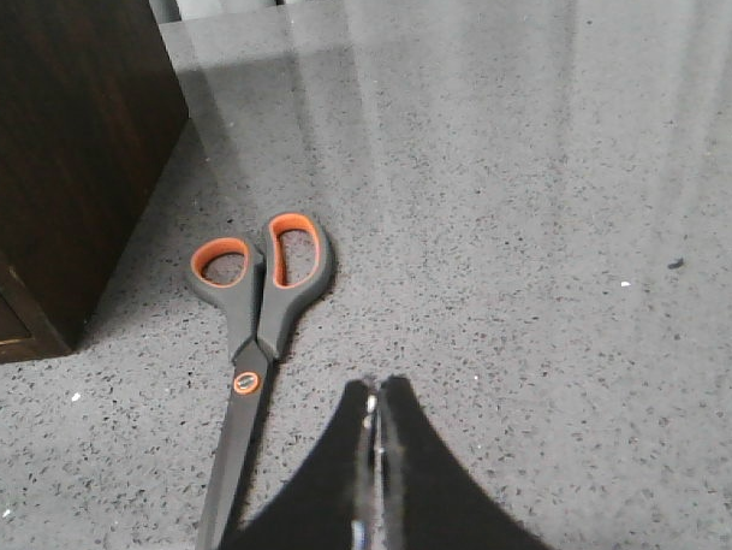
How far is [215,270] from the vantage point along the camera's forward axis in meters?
0.325

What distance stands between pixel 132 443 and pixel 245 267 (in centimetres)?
9.8

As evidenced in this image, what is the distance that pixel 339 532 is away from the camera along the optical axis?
6.7 centimetres

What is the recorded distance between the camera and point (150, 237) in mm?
356

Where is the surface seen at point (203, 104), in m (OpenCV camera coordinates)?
(-0.136, -0.144, 0.497)

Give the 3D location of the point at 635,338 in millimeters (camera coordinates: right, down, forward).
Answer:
(113, 27, 247)

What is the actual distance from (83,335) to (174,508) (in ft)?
0.392

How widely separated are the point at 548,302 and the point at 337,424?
0.197 meters

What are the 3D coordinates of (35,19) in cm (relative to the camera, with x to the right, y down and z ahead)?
(-15.8, -12.2, 28.3)

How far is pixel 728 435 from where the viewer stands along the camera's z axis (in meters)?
0.209

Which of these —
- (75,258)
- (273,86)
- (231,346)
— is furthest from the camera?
(273,86)

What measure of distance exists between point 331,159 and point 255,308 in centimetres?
15.0

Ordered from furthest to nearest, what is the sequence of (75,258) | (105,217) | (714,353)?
(105,217) > (75,258) > (714,353)

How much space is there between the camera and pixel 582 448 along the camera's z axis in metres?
0.214

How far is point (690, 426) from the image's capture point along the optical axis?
214 millimetres

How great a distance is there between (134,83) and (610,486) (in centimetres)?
35.2

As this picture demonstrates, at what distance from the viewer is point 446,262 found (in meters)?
0.301

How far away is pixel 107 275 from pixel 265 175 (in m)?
0.120

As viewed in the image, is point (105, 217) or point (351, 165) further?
point (351, 165)

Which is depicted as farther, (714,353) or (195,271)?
(195,271)

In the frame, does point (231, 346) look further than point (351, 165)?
No

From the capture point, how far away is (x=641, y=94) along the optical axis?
39.8 centimetres

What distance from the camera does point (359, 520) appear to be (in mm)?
70
